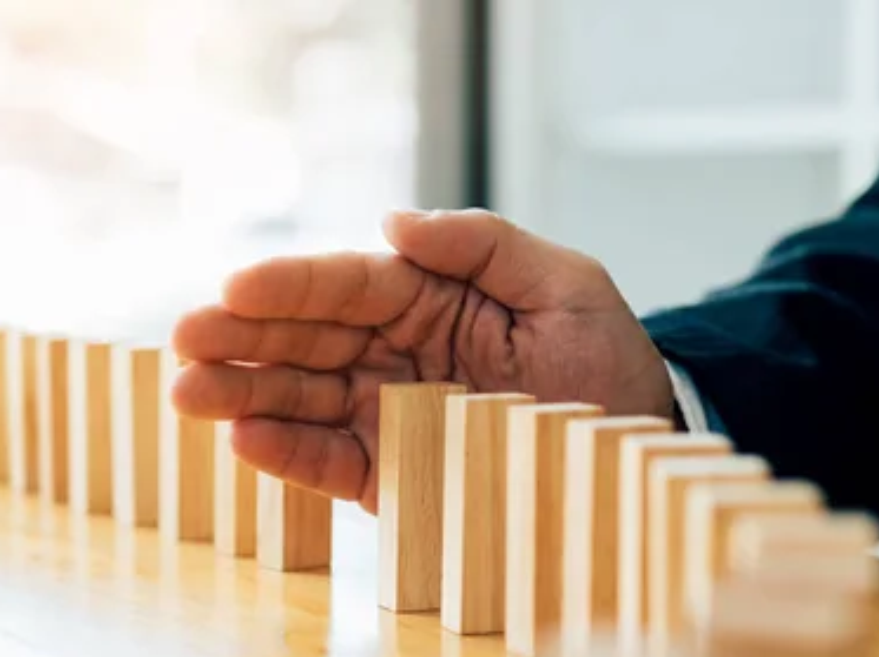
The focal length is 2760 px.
the standing wooden block at x=536, y=526 long side (millimetres)	75
range to the standing wooden block at x=536, y=526 (millimetres)	818
